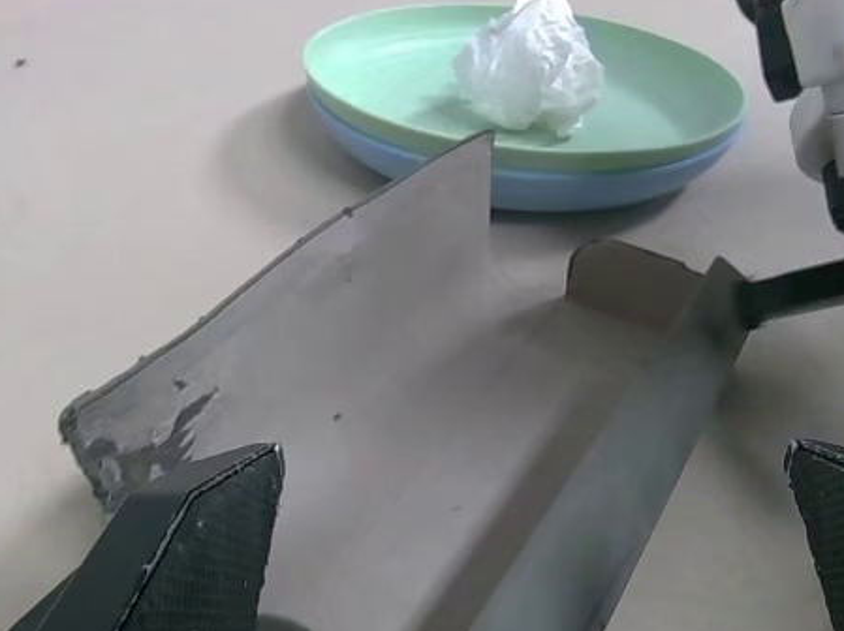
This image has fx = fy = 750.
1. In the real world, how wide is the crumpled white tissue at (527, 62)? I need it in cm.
About 5.3 centimeters.
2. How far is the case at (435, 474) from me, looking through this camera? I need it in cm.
About 18.9 centimeters.
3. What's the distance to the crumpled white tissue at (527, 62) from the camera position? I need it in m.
About 0.295 meters.
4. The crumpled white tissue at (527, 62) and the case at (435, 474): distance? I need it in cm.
About 19.0 centimeters.
